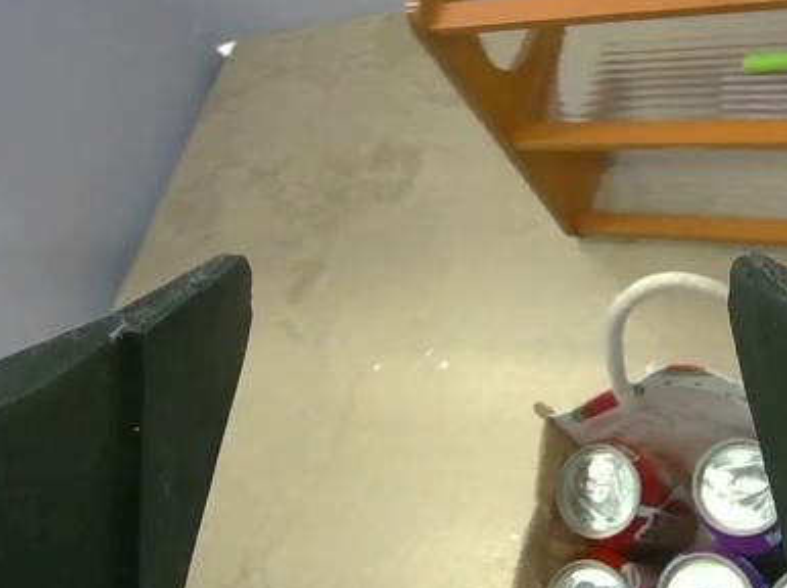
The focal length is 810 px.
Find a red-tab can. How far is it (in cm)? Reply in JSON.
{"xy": [620, 497], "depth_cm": 47.7}
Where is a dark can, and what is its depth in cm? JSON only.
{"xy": [730, 480], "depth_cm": 45.9}
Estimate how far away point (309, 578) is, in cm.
66.6
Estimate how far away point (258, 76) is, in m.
1.088
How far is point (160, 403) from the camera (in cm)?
10.8
